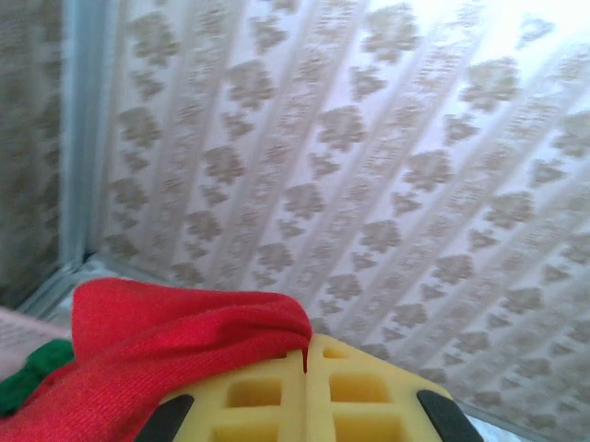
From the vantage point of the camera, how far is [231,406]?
2.64 inches

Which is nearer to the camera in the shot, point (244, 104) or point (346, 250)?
point (244, 104)

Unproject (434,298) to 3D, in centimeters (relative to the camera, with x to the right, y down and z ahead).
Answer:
(25.0, 14.2, 65.5)

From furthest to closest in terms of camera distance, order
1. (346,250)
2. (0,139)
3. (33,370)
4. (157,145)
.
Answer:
1. (346,250)
2. (157,145)
3. (33,370)
4. (0,139)

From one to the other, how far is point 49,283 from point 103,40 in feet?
1.42

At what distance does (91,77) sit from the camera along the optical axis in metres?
0.51

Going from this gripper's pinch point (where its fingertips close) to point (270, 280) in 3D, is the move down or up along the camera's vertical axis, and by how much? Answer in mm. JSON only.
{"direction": "down", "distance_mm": 79}

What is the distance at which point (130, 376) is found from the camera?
0.07 metres

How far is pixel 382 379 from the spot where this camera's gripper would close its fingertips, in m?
0.03

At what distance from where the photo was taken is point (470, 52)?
0.43m

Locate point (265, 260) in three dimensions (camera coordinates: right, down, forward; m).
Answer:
(-0.060, 0.072, 0.668)

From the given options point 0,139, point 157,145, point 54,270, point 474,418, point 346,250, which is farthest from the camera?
point 474,418

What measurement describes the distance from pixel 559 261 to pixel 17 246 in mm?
852

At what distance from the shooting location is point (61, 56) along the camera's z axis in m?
0.46

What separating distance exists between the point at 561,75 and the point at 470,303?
392 millimetres

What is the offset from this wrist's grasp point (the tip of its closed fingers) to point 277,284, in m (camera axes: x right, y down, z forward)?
(-0.041, 0.087, 0.604)

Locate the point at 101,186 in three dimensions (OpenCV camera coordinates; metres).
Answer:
(-0.349, -0.063, 0.635)

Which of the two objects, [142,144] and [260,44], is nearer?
[260,44]

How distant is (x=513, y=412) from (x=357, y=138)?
2.424 feet

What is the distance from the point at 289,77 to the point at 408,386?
0.47m

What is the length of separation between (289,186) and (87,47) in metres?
0.34

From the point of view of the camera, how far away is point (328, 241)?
622 mm

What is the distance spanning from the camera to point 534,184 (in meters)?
0.51

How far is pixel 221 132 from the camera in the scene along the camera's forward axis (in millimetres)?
542

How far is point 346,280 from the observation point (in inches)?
26.15

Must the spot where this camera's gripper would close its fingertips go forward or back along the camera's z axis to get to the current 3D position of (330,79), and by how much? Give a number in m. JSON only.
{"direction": "forward", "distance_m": 0.382}
